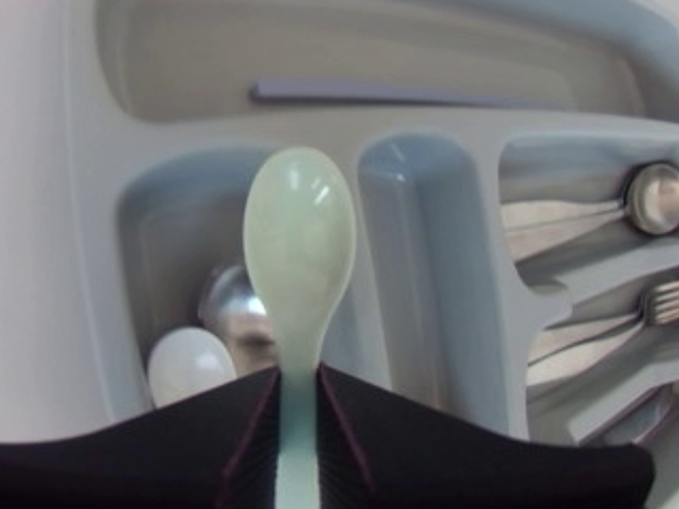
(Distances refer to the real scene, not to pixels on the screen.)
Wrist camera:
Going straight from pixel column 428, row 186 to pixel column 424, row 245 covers 0.021 m.
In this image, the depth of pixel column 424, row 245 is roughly 0.169 m.
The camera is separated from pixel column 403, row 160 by 0.156 m.
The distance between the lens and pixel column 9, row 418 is 0.120 m.
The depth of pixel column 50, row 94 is 0.133 m.
